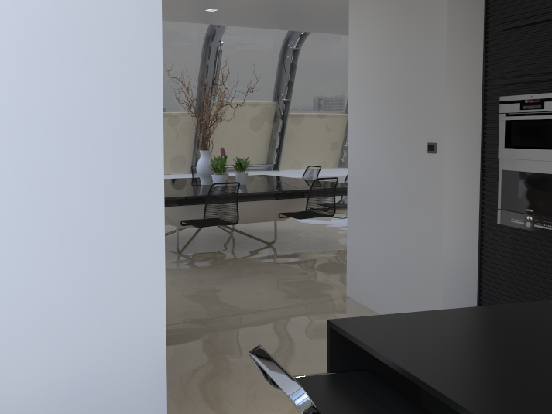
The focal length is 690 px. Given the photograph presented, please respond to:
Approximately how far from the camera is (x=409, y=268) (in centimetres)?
503

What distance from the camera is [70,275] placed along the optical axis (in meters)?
2.36

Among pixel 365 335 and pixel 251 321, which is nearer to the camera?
pixel 365 335

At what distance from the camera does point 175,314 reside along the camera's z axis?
541 cm

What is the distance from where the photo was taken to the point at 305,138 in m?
12.4

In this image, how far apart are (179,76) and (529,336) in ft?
30.4

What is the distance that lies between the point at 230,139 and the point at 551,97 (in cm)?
793

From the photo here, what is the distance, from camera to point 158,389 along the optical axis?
98.4 inches

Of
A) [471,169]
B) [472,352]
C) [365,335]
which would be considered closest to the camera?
[472,352]

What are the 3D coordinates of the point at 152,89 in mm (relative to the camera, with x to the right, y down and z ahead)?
(-435, -413, 2377)

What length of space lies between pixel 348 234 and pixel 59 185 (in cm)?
394

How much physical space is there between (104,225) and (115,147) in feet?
0.91

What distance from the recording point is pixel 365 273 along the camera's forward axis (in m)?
5.72

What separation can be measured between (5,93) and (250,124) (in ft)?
31.1

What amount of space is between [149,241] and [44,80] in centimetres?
66

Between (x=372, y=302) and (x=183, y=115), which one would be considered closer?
(x=372, y=302)

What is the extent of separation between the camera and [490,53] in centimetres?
449

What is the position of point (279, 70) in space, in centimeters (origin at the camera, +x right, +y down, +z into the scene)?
(6, -231, 1159)

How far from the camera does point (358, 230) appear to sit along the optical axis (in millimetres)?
5800

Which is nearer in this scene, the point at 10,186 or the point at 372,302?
the point at 10,186

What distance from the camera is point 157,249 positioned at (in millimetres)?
2445

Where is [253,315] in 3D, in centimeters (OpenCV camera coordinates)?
(-18, 85, 541)

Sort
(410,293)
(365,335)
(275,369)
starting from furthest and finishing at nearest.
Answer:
(410,293) → (365,335) → (275,369)
